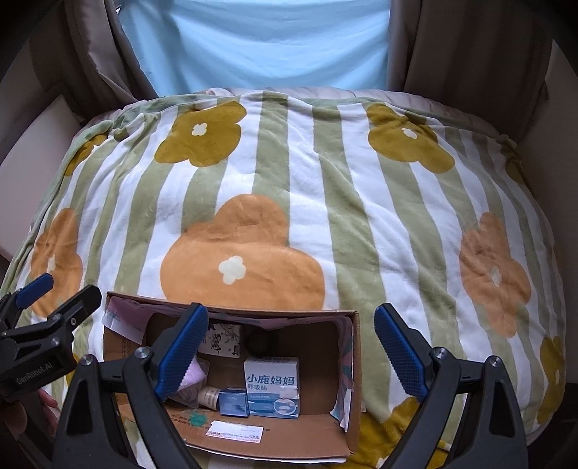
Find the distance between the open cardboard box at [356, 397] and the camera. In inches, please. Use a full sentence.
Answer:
The range from the camera to the open cardboard box at [356, 397] is 6.9 in.
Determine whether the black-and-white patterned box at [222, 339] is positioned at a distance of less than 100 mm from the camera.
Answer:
No
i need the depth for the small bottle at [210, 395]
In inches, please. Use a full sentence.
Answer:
The z-distance from the camera to the small bottle at [210, 395] is 9.4 in.
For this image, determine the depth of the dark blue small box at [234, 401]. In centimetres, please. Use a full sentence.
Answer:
The distance between the lens and the dark blue small box at [234, 401] is 23.1 cm.
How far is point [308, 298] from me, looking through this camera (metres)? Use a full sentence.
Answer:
The camera sees point [308, 298] at a depth of 0.313 m.
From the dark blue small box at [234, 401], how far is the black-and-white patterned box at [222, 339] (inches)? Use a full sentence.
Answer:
A straight line from the dark blue small box at [234, 401] to the black-and-white patterned box at [222, 339] would be 3.5 in long.
